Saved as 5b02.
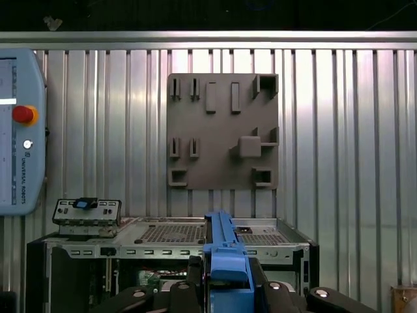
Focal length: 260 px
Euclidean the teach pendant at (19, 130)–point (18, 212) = 14.2 cm
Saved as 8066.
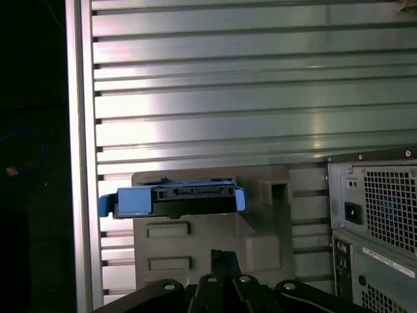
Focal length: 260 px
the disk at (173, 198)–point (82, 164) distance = 21.8 cm
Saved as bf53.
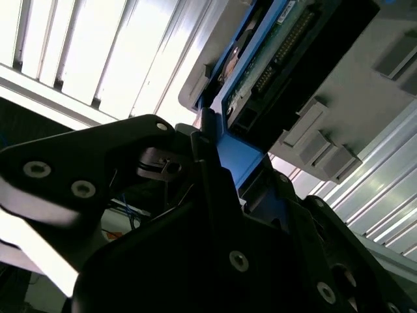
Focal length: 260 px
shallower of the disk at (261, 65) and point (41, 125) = The disk at (261, 65)
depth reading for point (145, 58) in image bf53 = 24.7 cm
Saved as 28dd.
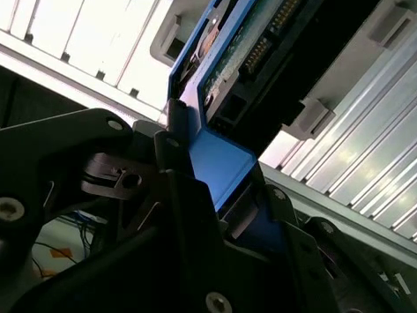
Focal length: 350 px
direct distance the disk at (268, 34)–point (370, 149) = 36.2 cm
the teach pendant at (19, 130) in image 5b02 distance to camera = 44.4 cm
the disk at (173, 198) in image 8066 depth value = 20.7 cm
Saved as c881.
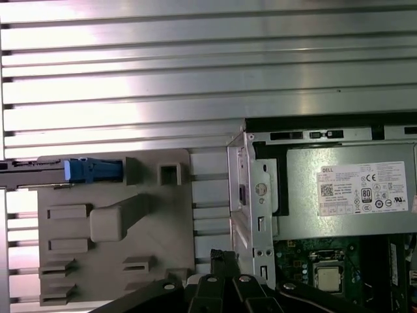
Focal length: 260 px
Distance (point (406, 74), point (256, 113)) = 23.4 cm
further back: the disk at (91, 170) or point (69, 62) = Point (69, 62)
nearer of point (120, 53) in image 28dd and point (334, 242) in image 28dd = Point (334, 242) in image 28dd
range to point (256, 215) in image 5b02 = 48.4 cm
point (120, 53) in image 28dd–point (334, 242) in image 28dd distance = 30.7 cm
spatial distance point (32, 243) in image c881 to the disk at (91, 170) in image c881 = 21.5 cm
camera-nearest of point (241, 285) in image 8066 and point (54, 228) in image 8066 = Point (241, 285) in image 8066
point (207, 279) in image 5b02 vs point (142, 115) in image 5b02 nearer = Point (207, 279) in image 5b02
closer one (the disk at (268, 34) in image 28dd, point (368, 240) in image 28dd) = The disk at (268, 34) in image 28dd
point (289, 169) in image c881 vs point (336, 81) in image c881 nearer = Point (289, 169) in image c881
